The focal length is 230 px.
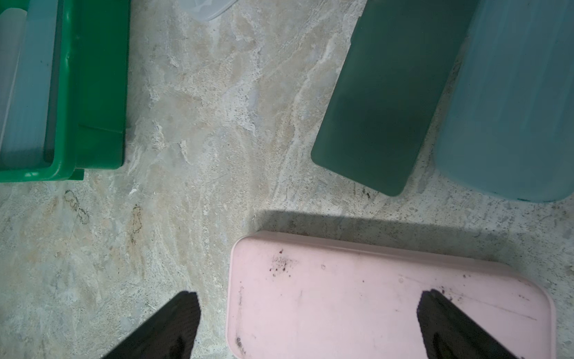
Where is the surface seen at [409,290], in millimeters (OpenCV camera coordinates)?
(75, 62, 138)

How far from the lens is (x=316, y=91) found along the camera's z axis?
196 millimetres

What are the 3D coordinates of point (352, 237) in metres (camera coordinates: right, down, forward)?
(0.052, 0.042, 0.181)

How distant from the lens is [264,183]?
0.691ft

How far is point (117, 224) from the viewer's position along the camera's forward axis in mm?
276

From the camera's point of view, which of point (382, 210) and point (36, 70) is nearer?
point (382, 210)

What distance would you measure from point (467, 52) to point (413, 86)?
0.128 ft

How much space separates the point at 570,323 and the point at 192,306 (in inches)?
8.46

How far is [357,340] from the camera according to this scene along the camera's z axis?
150 mm

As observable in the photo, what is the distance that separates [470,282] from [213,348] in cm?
21.7

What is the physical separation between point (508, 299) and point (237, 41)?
0.272 meters

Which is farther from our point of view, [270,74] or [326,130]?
[270,74]

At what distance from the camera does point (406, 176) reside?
148 mm

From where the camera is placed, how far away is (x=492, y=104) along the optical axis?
136 mm

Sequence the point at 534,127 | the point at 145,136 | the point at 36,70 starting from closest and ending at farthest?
1. the point at 534,127
2. the point at 145,136
3. the point at 36,70

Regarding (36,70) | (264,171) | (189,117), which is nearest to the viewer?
(264,171)

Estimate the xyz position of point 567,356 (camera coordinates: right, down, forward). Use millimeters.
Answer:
(170, 100, 133)

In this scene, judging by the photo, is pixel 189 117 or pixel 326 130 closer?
pixel 326 130

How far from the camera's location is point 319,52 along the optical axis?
0.642 feet

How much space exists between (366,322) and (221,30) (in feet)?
0.874

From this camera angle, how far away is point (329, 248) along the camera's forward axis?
159mm

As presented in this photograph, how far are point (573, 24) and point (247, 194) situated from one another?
0.798ft

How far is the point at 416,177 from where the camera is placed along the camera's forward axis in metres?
0.166
